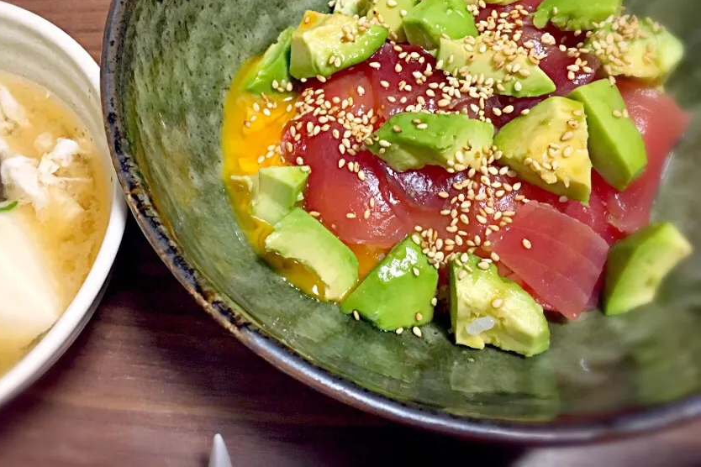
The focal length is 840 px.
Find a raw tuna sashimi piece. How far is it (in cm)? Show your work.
Location: (340, 170)
Edges: (317, 82), (367, 243)
Size in the image = sqrt((367 - 317)**2 + (243 - 82)**2) = 169 px
True size ~ 4.4 cm
Distance = focal length * true size / size in the image = 840 * 4.4 / 169 = 21.9 cm
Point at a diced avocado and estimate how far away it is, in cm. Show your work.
Location: (431, 139)
Edges: (366, 143), (492, 139)
Size in the image = sqrt((492 - 366)**2 + (143 - 139)**2) = 126 px
True size ~ 3.2 cm
Distance = focal length * true size / size in the image = 840 * 3.2 / 126 = 21.3 cm
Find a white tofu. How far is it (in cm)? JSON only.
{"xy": [2, 280], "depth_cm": 20.5}
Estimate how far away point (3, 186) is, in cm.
22.4
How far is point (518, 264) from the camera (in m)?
0.207
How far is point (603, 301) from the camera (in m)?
0.210
